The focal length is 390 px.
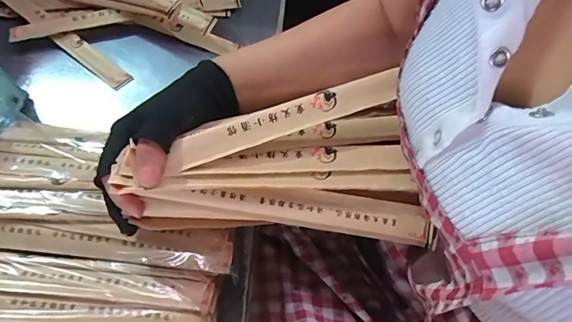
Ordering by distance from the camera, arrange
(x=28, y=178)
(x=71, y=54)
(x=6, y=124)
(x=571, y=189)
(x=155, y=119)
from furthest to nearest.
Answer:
(x=71, y=54) → (x=6, y=124) → (x=28, y=178) → (x=155, y=119) → (x=571, y=189)

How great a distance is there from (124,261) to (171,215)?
77mm

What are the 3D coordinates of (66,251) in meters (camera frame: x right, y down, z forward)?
(-0.203, 0.084, 0.357)

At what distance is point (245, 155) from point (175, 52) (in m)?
0.290

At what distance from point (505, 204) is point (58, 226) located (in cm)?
36.5

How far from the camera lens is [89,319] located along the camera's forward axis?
32.8 centimetres

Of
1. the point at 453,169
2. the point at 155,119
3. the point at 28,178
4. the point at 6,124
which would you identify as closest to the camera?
the point at 453,169

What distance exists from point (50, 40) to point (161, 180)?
0.368m

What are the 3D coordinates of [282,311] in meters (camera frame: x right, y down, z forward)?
(-0.004, 0.159, 0.410)

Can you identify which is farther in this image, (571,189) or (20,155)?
(20,155)

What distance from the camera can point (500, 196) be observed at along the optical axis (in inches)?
8.23

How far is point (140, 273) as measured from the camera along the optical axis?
354 millimetres

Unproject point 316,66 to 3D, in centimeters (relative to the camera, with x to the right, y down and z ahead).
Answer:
(3.0, -9.5, 38.5)

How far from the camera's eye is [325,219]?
0.324 metres

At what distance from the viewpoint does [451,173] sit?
23.8cm

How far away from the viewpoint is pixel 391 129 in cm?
36.1

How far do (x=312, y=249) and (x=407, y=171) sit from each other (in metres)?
0.143

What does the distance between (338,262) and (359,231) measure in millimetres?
107

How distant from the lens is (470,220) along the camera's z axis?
226 millimetres

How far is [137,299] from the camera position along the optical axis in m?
0.340

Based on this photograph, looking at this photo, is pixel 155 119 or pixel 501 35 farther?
pixel 155 119

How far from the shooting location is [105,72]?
0.520 m

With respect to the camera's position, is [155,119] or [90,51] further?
[90,51]
